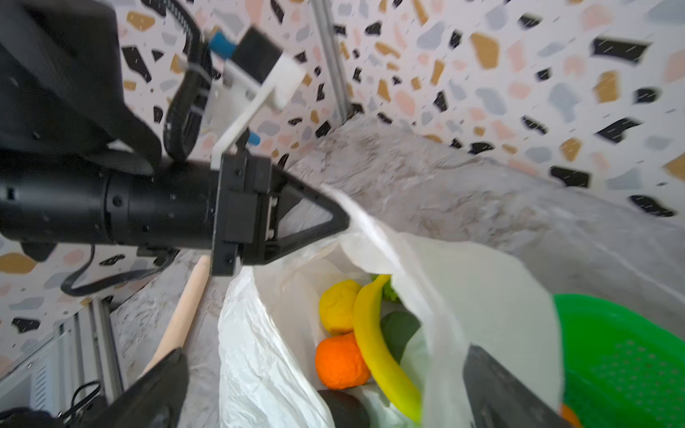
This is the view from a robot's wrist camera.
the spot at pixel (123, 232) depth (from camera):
15 cm.
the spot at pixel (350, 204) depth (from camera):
23 cm.
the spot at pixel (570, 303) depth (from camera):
29 cm.
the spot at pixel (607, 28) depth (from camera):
35 cm.
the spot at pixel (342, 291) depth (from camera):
39 cm.
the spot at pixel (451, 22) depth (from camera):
47 cm.
